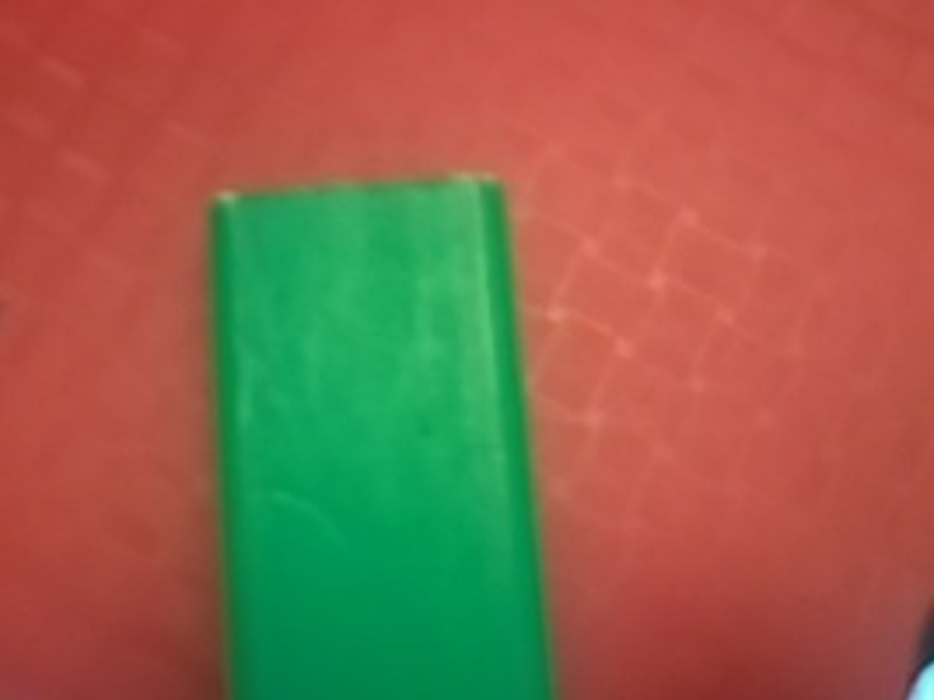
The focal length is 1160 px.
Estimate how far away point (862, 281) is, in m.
0.136
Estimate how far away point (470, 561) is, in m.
0.116
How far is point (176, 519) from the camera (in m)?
0.127
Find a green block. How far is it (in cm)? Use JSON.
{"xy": [383, 565], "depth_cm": 11.6}
